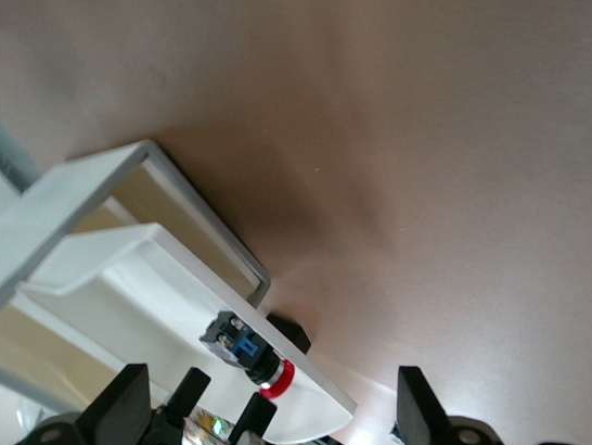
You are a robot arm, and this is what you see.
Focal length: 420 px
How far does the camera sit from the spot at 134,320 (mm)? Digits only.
526
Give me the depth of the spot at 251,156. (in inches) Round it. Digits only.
17
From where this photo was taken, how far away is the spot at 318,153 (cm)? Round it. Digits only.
37
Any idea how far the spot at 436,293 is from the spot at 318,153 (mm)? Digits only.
199
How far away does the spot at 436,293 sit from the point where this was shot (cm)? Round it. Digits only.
44
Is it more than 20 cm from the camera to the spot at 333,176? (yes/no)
Yes.
